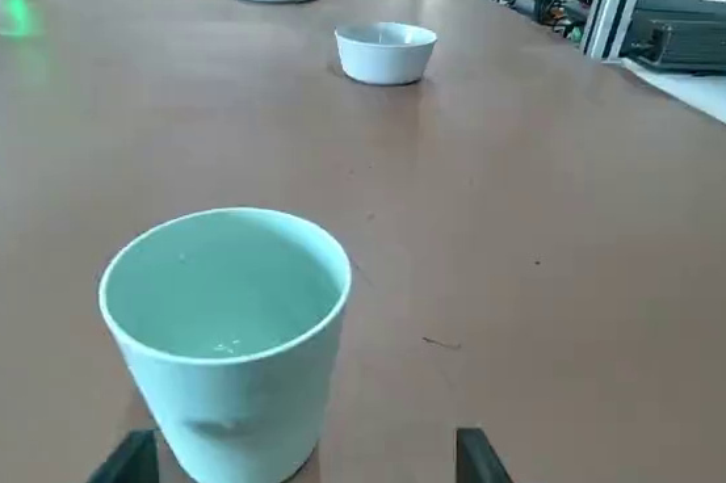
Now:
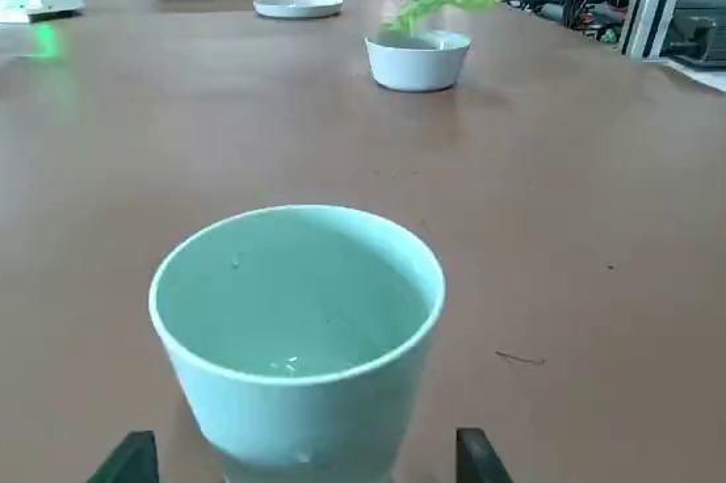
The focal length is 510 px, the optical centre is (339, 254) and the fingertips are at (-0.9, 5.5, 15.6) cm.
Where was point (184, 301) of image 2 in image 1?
[132, 295]
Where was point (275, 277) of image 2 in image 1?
[215, 271]
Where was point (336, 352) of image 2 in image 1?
[266, 334]
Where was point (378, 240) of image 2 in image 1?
[302, 239]
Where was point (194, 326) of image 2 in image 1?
[141, 315]
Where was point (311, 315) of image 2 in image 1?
[251, 303]
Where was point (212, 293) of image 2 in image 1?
[158, 286]
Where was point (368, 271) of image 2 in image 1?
[295, 265]
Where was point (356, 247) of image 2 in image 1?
[284, 244]
